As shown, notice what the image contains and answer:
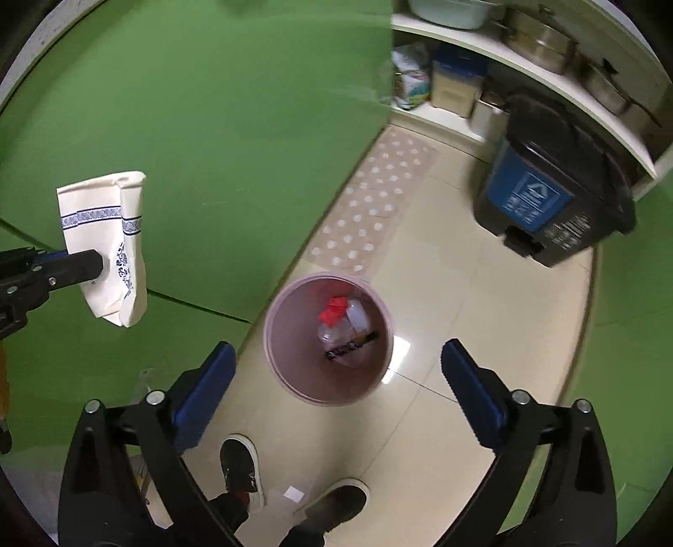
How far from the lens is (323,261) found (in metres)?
0.731

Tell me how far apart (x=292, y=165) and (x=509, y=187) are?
0.498 meters

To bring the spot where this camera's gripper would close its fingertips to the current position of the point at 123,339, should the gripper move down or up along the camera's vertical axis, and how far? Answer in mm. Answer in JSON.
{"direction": "down", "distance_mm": 57}

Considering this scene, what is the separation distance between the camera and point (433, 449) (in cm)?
53.9

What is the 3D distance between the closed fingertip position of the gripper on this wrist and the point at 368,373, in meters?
0.396

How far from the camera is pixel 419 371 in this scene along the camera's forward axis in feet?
2.004

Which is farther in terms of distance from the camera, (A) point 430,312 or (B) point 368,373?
(A) point 430,312

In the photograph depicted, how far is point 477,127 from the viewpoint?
67.0cm

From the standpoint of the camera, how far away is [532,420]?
0.052 metres

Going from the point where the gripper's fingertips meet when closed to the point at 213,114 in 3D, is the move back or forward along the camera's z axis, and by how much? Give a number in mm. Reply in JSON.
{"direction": "forward", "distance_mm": 120}

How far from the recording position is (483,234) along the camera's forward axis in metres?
0.691

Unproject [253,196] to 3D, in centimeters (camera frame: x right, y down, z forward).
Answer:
(-14.1, -13.1, 41.4)

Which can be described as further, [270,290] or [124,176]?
[270,290]

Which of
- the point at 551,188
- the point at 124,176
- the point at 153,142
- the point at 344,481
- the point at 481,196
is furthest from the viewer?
the point at 481,196

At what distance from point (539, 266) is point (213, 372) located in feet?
2.890

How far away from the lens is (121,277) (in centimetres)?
12.1

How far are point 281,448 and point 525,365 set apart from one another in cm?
73.0

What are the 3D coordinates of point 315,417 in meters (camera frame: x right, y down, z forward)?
(-0.056, 0.381, 0.608)

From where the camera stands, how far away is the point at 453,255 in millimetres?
688

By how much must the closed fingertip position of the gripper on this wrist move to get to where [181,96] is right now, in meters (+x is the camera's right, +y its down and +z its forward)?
(-0.170, -0.229, 0.065)

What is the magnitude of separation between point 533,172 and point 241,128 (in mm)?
555

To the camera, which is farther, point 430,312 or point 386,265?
point 386,265

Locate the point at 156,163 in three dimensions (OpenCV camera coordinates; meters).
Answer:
(-0.200, -0.122, 0.217)

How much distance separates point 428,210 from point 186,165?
669mm

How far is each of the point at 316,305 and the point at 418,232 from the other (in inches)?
15.47

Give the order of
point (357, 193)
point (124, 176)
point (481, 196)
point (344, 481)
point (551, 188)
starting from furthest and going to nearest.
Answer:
1. point (357, 193)
2. point (481, 196)
3. point (344, 481)
4. point (551, 188)
5. point (124, 176)

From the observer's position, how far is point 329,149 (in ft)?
1.836
